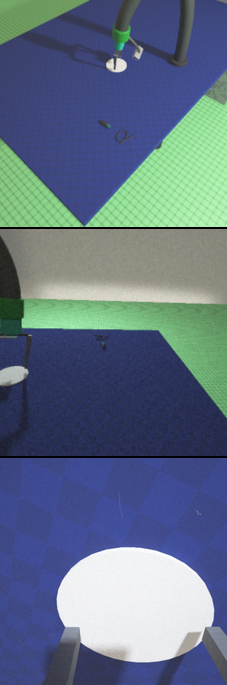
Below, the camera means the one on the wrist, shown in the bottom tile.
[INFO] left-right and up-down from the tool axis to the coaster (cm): left by 0.2 and up by 0.8
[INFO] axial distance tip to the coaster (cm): 1.6
